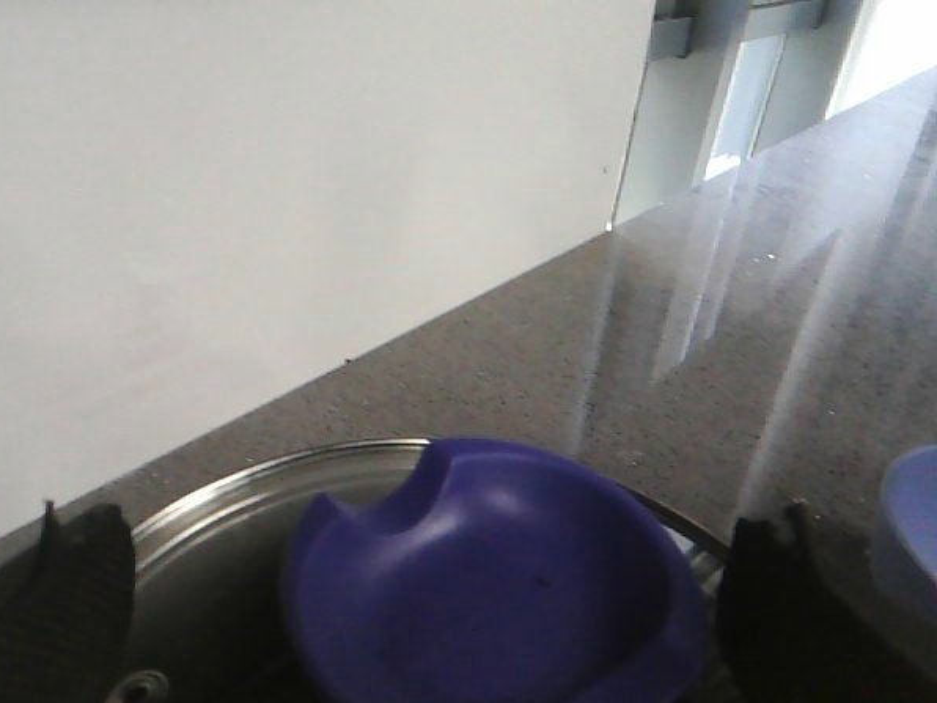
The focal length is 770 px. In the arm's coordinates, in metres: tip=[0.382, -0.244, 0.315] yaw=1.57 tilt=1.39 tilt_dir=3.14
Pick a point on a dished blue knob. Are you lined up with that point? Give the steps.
Dished blue knob: at (529, 568)
Where the gripper would land if lowered vertically: (431, 576)
Error right in the image ≈ 0.015 m
Error up in the image ≈ 0.002 m
Image right, in the arm's axes = (cos(yaw), sin(yaw)) = (cos(1.57), sin(1.57)) = (0.001, 1.000)
Image up, in the arm's axes = (-sin(yaw), cos(yaw)) = (-1.000, 0.001)
Move = error right × image right + error up × image up = 0.015 × (0.001, 1.000) + 0.002 × (-1.000, 0.001) = (-0.002, 0.015) m
Target = tip + move = (0.382, -0.244) + (-0.002, 0.015) = (0.380, -0.229) m
Length of the move = √((-0.002)² + 0.015²) = 0.015 m
Lined up (within 0.02 m)? 0.015 < 0.02, so yes
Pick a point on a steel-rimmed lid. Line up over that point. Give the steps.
Steel-rimmed lid: at (231, 521)
Where the gripper would land if lowered vertically: (431, 576)
Error right in the image ≈ -0.046 m
Error up in the image ≈ 0.057 m
Image right, in the arm's axes = (cos(yaw), sin(yaw)) = (cos(1.57), sin(1.57)) = (0.001, 1.000)
Image up, in the arm's axes = (-sin(yaw), cos(yaw)) = (-1.000, 0.001)
Move = error right × image right + error up × image up = -0.046 × (0.001, 1.000) + 0.057 × (-1.000, 0.001) = (-0.057, -0.046) m
Target = tip + move = (0.382, -0.244) + (-0.057, -0.046) = (0.325, -0.290) m
Length of the move = √((-0.057)² + (-0.046)²) = 0.073 m
Lined up to begin with (within 0.02 m)? 0.073 ≥ 0.02, so no
